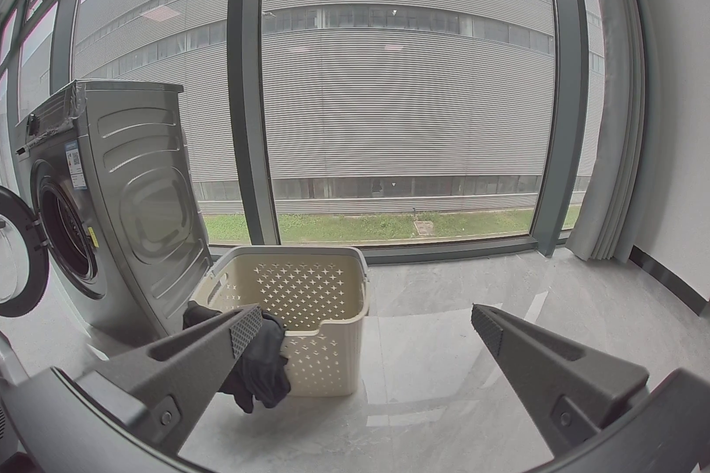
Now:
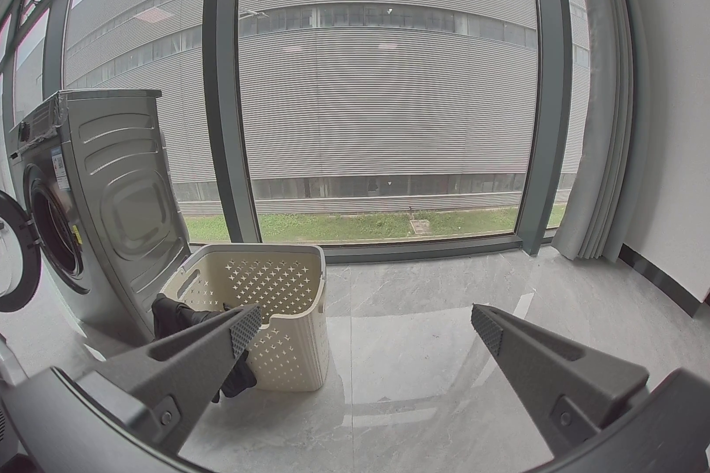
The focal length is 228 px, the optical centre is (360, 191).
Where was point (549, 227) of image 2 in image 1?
[564, 228]
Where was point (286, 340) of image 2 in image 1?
[331, 346]
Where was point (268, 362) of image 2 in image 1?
[306, 368]
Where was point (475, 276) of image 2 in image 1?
[495, 277]
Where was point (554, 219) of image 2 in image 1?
[569, 220]
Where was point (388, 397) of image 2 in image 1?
[422, 397]
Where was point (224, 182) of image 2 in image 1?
[246, 181]
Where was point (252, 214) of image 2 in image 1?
[272, 215]
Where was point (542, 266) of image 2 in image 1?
[556, 267]
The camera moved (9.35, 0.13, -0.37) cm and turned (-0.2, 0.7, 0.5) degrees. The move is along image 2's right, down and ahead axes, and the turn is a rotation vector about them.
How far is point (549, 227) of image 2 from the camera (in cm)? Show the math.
In image 1: (564, 228)
Lens distortion: too large to triangulate
Depth ≈ 110.6 cm
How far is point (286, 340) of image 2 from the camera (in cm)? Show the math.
In image 1: (331, 346)
Lens distortion: too large to triangulate
Depth ≈ 40.0 cm
